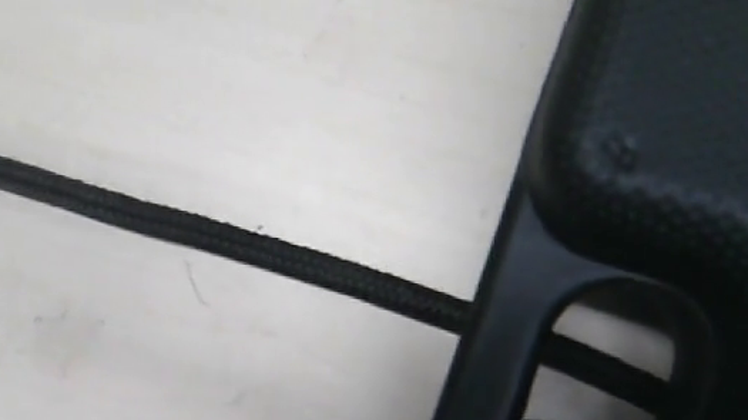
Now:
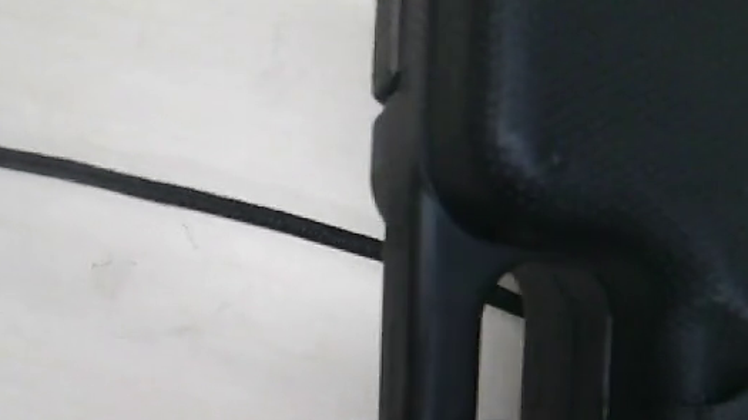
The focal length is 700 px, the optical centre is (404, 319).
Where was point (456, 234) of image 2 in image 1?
moved
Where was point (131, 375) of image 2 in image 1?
out of view
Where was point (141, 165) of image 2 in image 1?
[125, 173]
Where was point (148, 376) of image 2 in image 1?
out of view
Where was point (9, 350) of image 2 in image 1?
out of view
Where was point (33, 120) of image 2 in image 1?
out of view
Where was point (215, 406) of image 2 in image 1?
out of view
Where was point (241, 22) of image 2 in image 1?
out of view
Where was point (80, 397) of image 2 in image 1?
out of view
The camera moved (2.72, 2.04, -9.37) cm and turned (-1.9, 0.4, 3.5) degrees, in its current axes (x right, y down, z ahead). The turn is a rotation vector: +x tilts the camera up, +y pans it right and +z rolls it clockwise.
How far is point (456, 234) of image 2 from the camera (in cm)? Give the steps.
Match in image 1: it moved, so can't triangulate
Depth by eye ≈ 10.3 cm
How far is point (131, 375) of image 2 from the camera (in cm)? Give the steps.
Match in image 1: out of view, so can't triangulate
Depth by eye ≈ 26.3 cm
